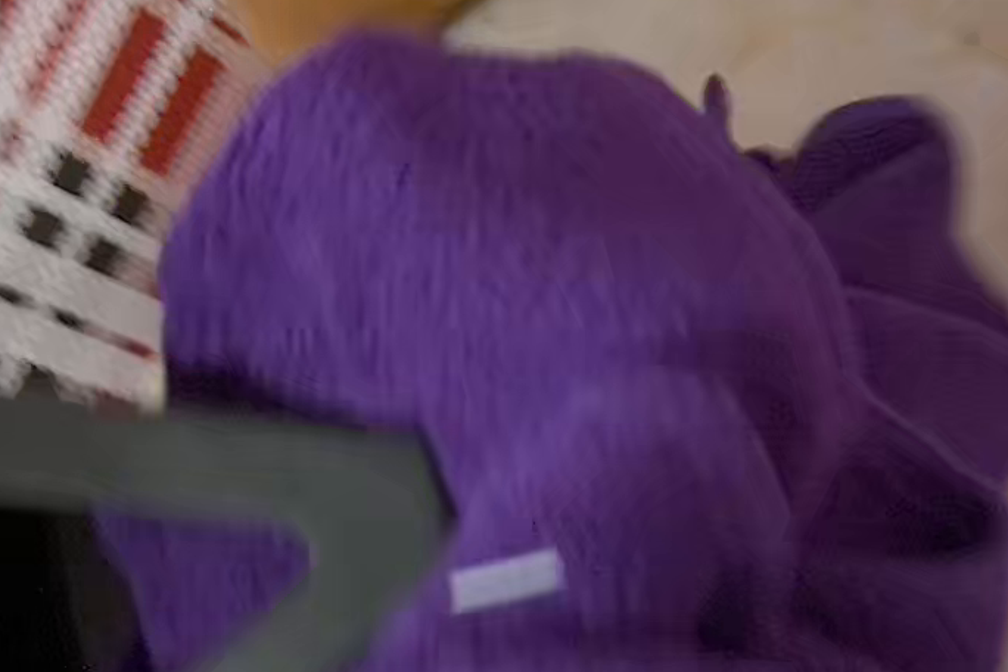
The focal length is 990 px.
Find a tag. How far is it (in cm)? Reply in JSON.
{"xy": [503, 581], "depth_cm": 8.8}
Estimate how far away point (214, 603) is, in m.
0.106
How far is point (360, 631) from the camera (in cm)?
9.7
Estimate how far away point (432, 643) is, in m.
0.090
